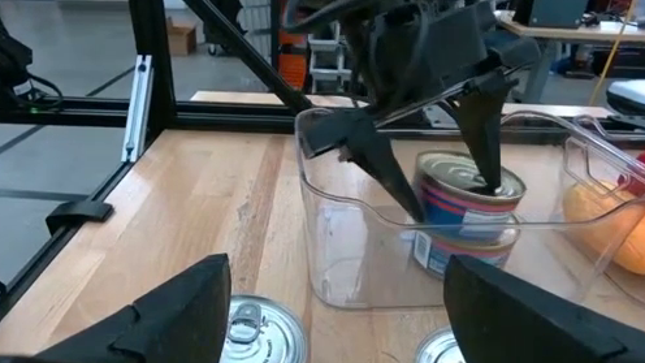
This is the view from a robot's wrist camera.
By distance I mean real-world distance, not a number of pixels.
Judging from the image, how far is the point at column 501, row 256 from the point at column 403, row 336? 3.5 in
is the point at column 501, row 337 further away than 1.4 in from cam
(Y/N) Y
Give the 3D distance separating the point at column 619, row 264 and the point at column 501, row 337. 14.8 in
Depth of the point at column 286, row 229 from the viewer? 16.4 in
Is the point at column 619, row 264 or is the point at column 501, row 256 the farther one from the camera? The point at column 619, row 264
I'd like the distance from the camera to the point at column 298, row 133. 11.9 in
